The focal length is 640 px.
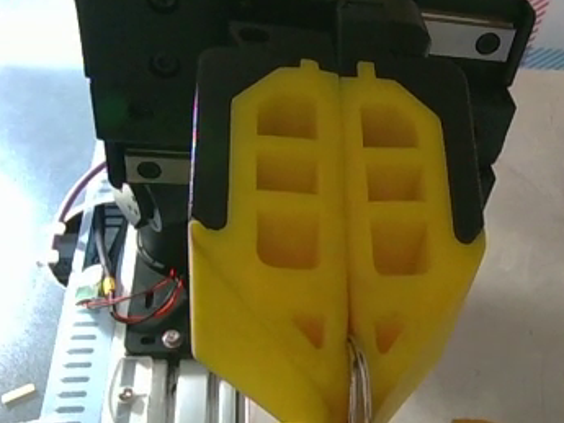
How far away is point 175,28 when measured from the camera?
137 millimetres

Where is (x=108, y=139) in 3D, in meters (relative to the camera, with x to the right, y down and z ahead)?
(-0.040, -0.017, 0.156)

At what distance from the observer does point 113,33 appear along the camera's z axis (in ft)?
0.45

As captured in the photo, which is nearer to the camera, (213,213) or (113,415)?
(213,213)

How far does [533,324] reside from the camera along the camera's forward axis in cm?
50.8

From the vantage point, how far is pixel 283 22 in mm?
138

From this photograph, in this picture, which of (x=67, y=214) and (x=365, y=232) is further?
(x=67, y=214)

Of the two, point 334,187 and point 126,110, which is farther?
point 126,110

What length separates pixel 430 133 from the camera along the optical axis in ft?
0.38

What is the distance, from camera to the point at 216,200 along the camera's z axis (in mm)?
107

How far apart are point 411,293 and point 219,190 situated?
0.04m

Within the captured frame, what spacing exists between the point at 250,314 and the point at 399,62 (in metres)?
0.06

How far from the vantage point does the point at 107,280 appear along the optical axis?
1.686 feet

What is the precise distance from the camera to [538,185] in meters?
0.61

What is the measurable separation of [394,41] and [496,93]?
4.5cm

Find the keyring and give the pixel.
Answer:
(358, 386)

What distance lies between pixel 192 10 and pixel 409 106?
50 millimetres

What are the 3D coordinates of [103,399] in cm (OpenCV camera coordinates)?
(-12.2, 13.0, 46.3)
